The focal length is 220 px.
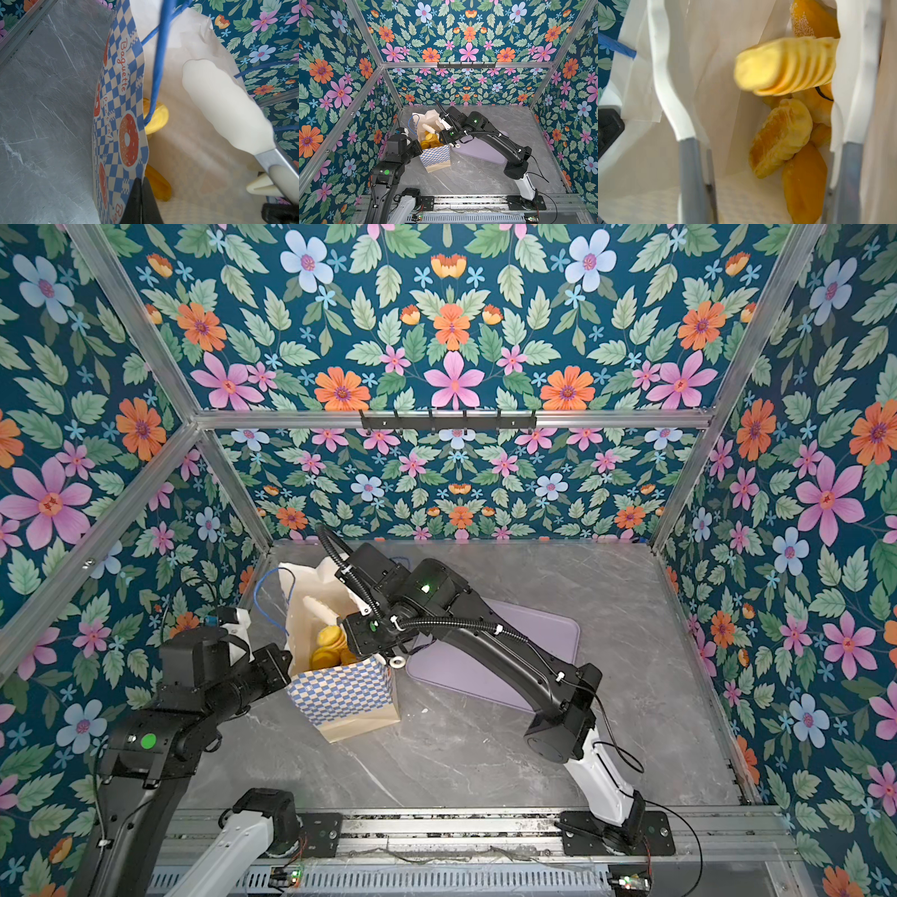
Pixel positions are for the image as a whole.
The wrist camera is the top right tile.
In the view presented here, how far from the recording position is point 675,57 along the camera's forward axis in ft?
0.28

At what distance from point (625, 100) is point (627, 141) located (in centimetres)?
3.1

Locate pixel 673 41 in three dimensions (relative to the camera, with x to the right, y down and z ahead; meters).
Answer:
(-0.026, -0.023, 0.085)

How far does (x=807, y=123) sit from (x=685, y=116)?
0.22 metres

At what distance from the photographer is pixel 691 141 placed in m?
0.07

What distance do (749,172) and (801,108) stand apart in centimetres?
12.7

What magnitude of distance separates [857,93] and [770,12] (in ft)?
0.85

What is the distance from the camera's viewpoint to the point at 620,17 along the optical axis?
482 millimetres

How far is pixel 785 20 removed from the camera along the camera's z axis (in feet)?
1.08

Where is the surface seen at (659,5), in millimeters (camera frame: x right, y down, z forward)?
(-31, -35, 86)

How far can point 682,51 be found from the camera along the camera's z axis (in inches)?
3.45

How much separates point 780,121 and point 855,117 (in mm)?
212

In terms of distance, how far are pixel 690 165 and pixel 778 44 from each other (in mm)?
143

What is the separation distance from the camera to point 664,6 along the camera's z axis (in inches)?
3.41

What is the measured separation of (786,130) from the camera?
270mm

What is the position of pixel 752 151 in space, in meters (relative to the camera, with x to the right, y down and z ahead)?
(0.010, 0.057, 0.331)

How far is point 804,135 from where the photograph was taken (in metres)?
0.27

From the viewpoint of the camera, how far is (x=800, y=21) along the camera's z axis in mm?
288
